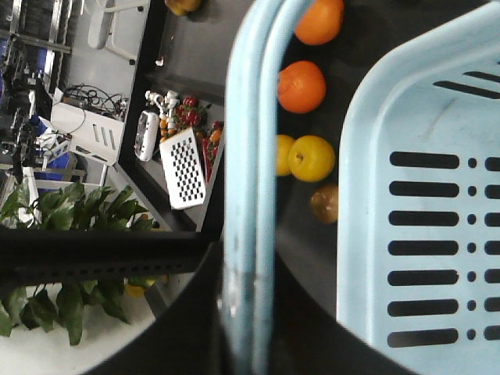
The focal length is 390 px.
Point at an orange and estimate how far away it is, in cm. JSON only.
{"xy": [302, 82], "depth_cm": 68.1}
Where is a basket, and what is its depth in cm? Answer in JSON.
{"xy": [419, 249], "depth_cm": 22.1}
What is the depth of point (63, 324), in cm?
206.0
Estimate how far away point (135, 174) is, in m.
1.39
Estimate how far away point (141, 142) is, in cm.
130.8
